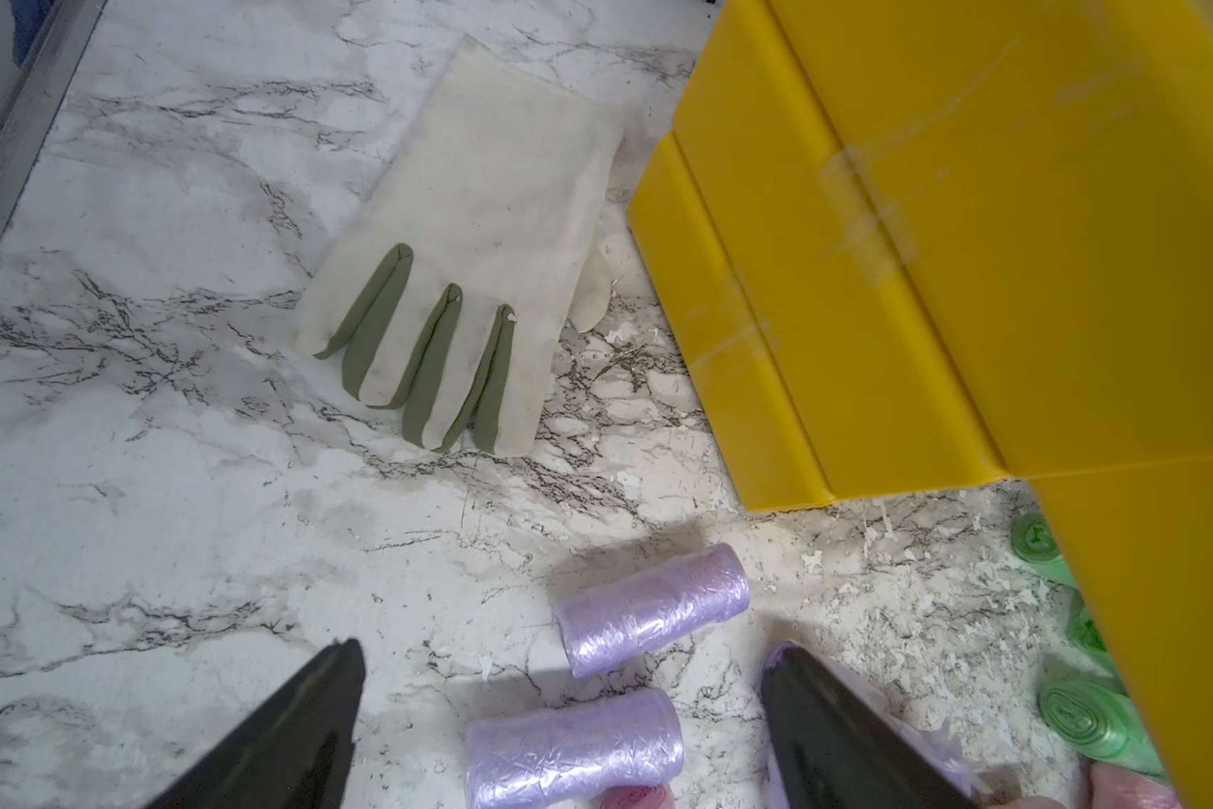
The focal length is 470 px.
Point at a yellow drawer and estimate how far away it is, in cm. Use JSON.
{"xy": [750, 413], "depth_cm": 25.0}
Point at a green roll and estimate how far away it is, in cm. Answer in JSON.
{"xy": [1033, 540], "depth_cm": 30.2}
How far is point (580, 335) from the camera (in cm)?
29.9
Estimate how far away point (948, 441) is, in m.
0.157
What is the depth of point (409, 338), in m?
0.268
